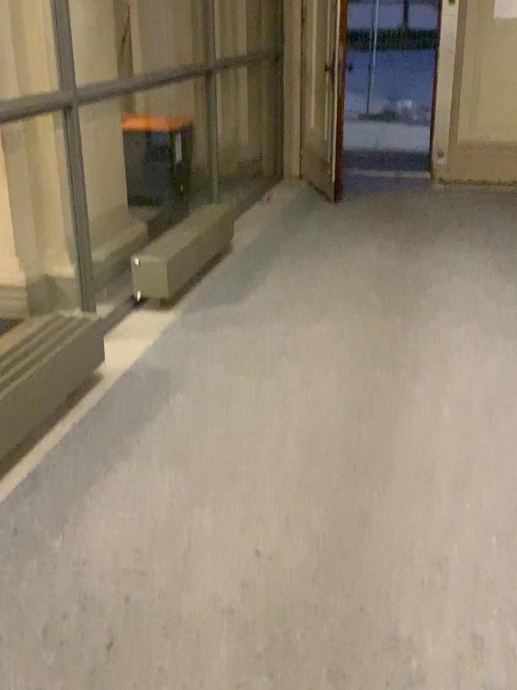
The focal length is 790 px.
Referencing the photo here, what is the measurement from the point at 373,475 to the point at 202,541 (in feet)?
2.21

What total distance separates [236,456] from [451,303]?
1.95 m

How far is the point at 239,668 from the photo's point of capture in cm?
198

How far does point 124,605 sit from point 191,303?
238 centimetres

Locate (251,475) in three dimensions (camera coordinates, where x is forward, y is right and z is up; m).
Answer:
(2.77, -0.03, -0.45)

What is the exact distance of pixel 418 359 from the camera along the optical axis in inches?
144

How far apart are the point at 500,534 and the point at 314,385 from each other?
1.15m

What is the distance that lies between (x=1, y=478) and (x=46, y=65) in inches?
87.6

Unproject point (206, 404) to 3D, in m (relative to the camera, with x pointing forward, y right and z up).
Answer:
(3.25, -0.21, -0.24)

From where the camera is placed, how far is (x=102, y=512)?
2.57 meters

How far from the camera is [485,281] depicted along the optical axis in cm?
465

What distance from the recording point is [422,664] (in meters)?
1.98

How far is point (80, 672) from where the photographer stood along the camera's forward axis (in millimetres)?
1962

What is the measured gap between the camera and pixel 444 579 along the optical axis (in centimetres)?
226

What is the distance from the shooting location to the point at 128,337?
3.87 metres

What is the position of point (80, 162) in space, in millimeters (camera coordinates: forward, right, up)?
(4186, -966, 985)

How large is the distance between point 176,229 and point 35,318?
0.94m

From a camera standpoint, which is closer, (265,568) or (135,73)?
(265,568)

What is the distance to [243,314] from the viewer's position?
4211mm
